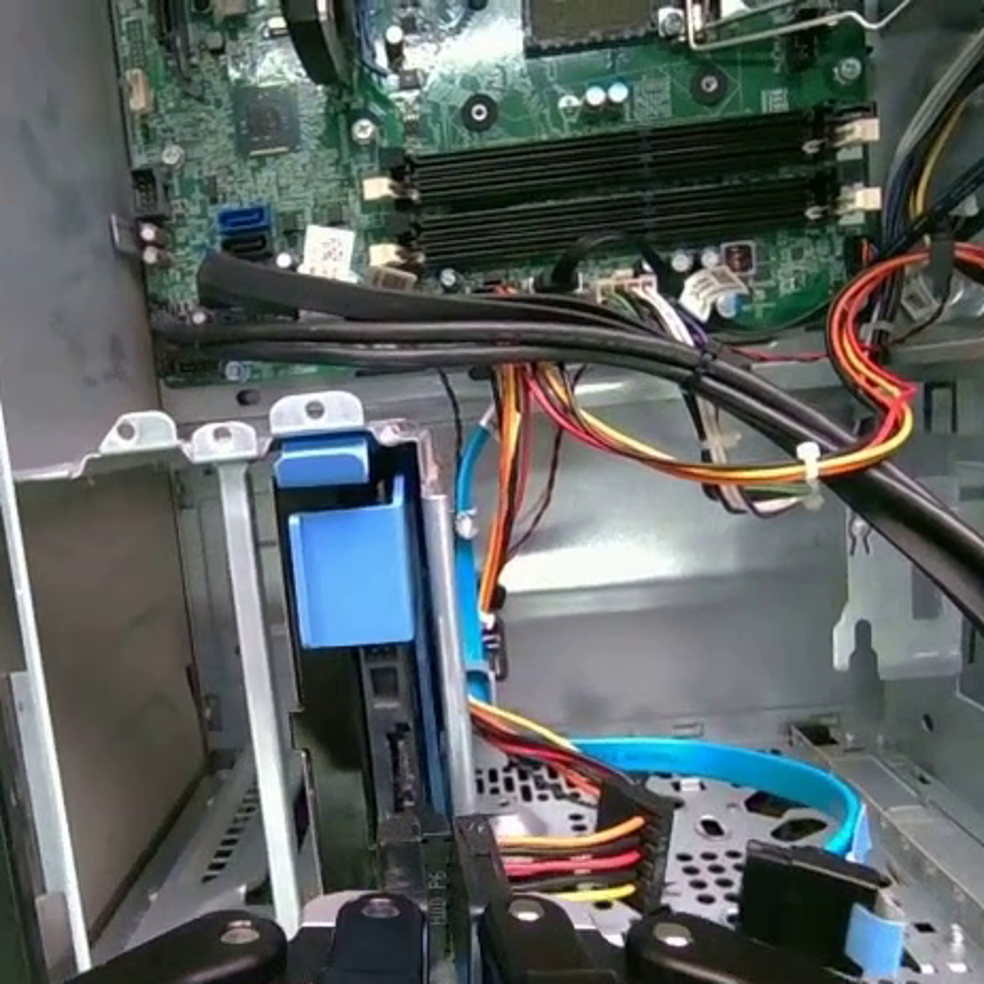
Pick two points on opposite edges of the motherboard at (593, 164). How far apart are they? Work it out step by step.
Real size ≈ 23.9 cm
Edge pixels: (132, 164), (866, 164)
Size in pixels = 866 − 132 = 734 px
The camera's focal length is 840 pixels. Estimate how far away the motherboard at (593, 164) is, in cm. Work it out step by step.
Depth = focal length × real size ÷ size in pixels = 840 × 23.9 ÷ 734 = 27.4 cm
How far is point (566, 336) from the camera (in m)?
0.22
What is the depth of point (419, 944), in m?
0.10
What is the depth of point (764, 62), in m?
0.27
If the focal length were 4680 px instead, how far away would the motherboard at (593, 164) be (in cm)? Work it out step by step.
Depth = focal length × real size ÷ size in pixels = 4680 × 23.9 ÷ 734 = 152.4 cm
